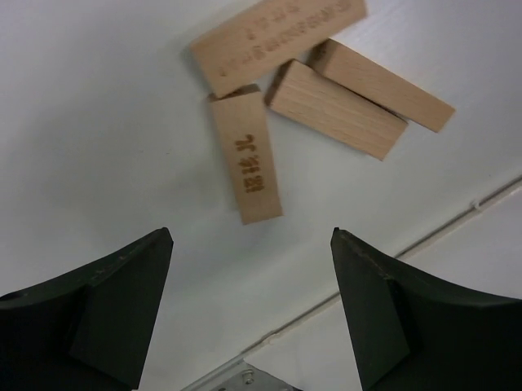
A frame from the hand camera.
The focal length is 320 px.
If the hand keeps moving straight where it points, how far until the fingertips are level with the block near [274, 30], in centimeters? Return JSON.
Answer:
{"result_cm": 5.6}
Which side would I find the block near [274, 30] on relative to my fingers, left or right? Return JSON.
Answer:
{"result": "right"}
